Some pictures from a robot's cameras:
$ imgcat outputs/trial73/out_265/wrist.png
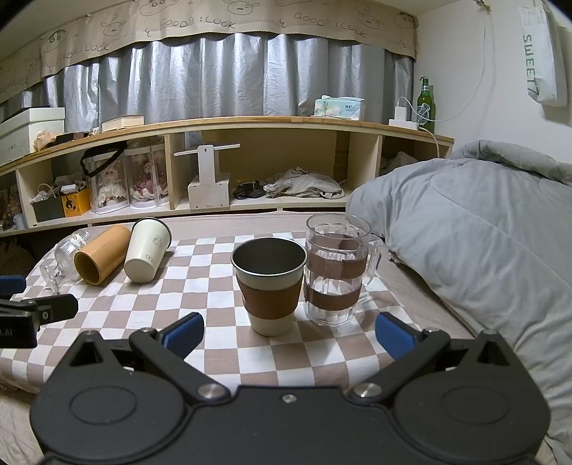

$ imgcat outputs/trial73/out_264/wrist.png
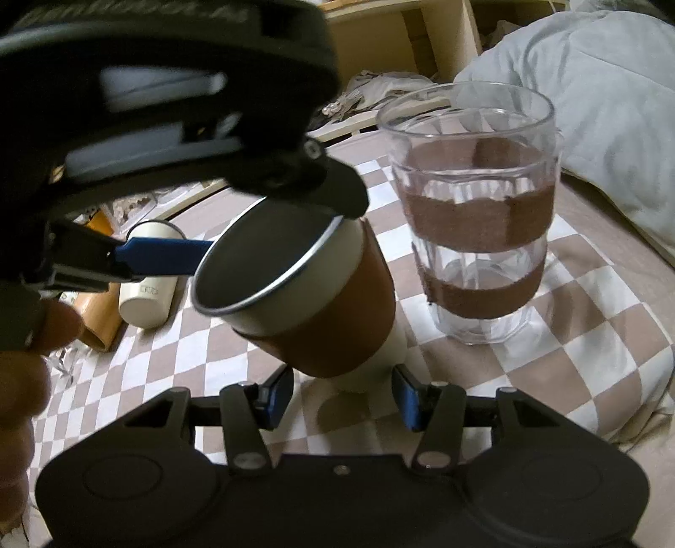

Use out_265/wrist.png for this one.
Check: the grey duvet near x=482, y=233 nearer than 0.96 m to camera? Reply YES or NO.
YES
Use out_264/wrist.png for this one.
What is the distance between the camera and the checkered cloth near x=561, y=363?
Around 0.147 m
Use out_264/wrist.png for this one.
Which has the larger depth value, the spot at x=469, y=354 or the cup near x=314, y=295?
The spot at x=469, y=354
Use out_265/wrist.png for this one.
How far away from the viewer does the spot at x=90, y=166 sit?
Around 0.721 m
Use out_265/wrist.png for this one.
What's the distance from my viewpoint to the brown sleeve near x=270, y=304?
Around 0.286 m
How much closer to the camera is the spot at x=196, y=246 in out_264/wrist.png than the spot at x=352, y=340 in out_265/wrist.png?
0.176 m
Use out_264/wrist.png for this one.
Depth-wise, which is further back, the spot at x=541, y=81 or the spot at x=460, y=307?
The spot at x=541, y=81
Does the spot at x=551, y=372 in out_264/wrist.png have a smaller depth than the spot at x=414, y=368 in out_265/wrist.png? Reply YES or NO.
NO
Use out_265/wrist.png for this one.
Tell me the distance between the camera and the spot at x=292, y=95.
Around 0.997 m
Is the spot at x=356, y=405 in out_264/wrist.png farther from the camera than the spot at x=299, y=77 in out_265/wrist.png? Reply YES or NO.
NO
